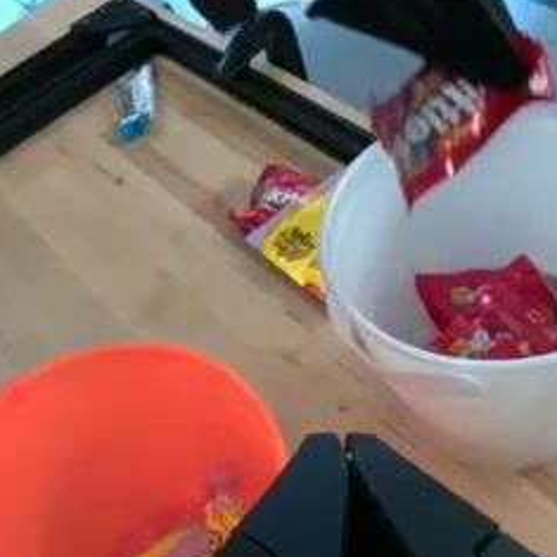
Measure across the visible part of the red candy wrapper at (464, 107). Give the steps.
Actual size ~ 3.2 cm
Edges: (439, 69), (487, 142)
Size in pixels = sqrt((487 - 439)**2 + (142 - 69)**2) = 87 px
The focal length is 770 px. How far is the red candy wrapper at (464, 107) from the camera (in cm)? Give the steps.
Depth = focal length * actual size / size in pixels = 770 * 3.2 / 87 = 28.3 cm
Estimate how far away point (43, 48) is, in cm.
67.9
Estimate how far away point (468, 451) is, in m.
0.36
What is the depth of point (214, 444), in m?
0.34
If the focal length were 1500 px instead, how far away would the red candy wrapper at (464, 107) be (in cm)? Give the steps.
Depth = focal length * actual size / size in pixels = 1500 * 3.2 / 87 = 55.2 cm
